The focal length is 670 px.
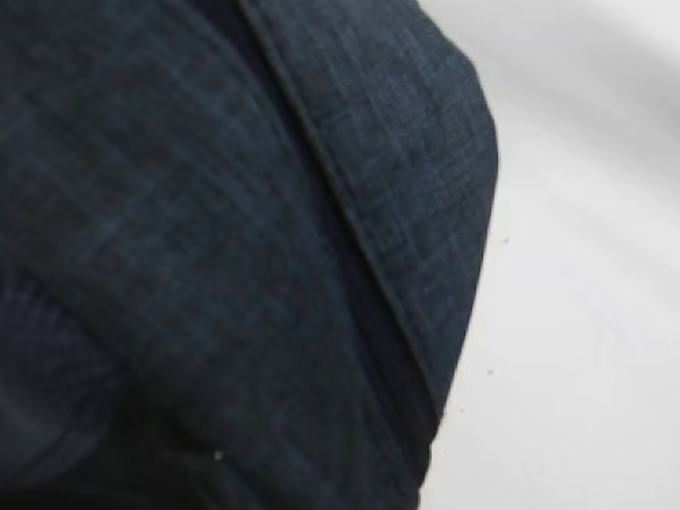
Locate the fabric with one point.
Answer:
(154, 185)

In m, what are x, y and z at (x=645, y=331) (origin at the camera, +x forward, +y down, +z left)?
(0.330, 0.036, -0.146)

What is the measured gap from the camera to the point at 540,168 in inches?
14.43

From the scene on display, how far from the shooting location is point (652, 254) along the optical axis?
0.35 m

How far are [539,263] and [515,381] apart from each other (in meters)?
0.06

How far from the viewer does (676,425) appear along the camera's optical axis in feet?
1.02

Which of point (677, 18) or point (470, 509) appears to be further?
point (677, 18)

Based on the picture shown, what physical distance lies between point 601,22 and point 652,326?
8.26 inches

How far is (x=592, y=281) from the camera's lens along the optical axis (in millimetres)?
339

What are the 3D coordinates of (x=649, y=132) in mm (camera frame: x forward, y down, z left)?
(393, -71, -179)

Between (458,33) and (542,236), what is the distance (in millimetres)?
143

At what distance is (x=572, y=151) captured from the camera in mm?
376

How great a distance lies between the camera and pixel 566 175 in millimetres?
367

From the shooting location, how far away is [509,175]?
0.36 m

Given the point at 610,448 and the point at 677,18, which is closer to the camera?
the point at 610,448

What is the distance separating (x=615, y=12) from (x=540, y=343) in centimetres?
24.9

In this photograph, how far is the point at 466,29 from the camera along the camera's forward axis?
40.9 centimetres

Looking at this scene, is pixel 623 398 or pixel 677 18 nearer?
pixel 623 398
